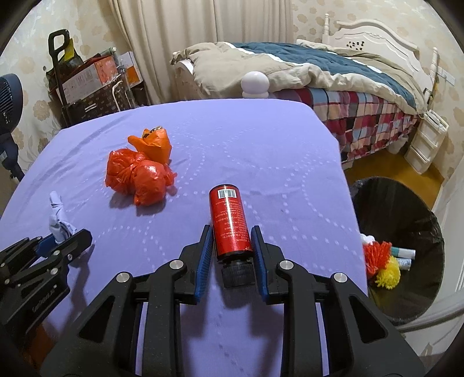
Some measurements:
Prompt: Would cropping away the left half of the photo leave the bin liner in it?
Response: yes

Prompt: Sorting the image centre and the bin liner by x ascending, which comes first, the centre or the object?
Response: the centre

